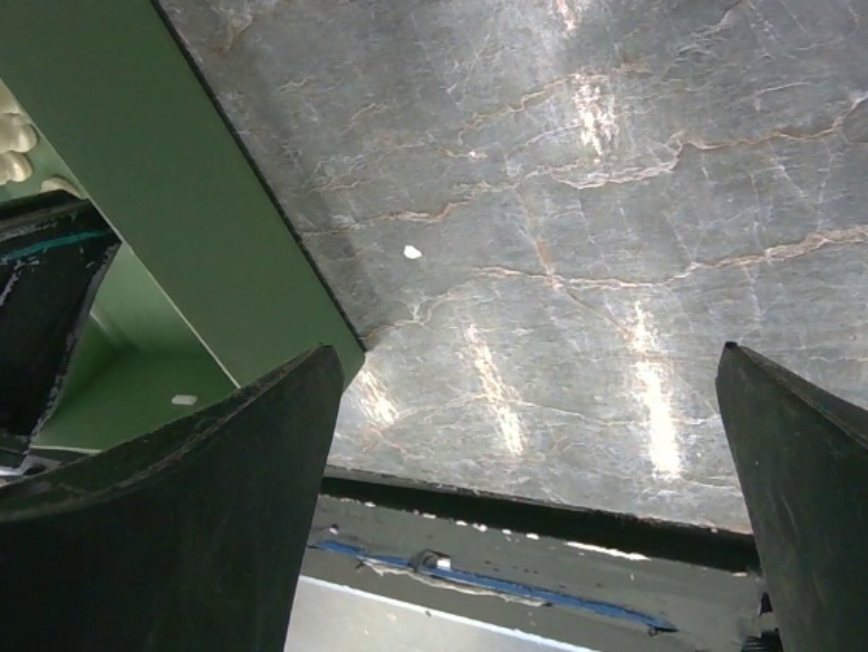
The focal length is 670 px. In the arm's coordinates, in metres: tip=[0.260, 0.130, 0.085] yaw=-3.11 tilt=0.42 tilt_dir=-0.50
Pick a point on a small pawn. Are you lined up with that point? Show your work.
Small pawn: pixel (6, 168)
Going straight down, the gripper lands at: (616, 193)
Error right in the image ~ -0.270 m
Error up in the image ~ -0.034 m (as if seen from straight overhead; perspective puts the point's pixel above the landing spot)
Image right, in the arm's axes = (cos(yaw), sin(yaw)) = (cos(-3.11), sin(-3.11)) = (-1.000, -0.032)
Image up, in the arm's axes = (-sin(yaw), cos(yaw)) = (0.032, -1.000)
Move = error right * image right + error up * image up = -0.270 * (-1.000, -0.032) + (-0.034) * (0.032, -1.000) = (0.269, 0.043) m
Target = tip + move = (0.260, 0.130) + (0.269, 0.043) = (0.529, 0.173) m
Length of the move = sqrt(0.269**2 + 0.043**2) = 0.272 m
Lined up (within 0.02 m)? 0.272 >= 0.02, so no
